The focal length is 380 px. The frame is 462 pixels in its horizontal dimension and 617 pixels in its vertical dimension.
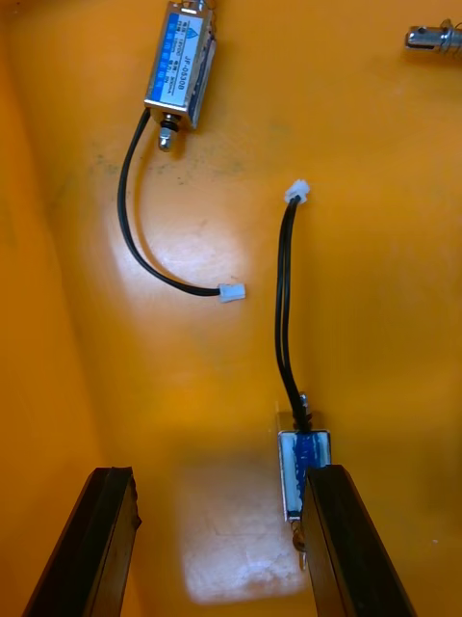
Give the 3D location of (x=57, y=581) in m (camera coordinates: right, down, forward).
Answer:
(-0.030, 0.052, 0.069)

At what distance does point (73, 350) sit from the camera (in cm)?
13.0

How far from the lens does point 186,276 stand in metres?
0.128

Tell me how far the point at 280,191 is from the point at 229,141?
23 mm

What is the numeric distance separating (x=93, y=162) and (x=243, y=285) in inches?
2.59

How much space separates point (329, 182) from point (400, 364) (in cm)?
6.4

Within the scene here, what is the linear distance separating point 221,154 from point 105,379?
0.086 meters

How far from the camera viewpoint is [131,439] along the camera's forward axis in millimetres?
133

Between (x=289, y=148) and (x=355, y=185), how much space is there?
0.024m

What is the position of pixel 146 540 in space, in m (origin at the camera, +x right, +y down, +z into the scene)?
(-0.027, 0.088, 0.136)

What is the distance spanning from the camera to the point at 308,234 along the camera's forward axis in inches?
4.86

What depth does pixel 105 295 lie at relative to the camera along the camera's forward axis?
0.130 m

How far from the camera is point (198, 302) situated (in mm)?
128

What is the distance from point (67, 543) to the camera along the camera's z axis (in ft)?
0.253

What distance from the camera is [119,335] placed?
0.430 ft

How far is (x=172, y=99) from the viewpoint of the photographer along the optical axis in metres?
0.109

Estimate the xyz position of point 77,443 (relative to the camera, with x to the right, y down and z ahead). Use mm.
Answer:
(-48, 48, 126)

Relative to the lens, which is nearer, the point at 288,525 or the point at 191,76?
the point at 191,76

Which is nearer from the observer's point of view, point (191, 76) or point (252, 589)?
point (191, 76)

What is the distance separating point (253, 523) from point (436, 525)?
0.062 m
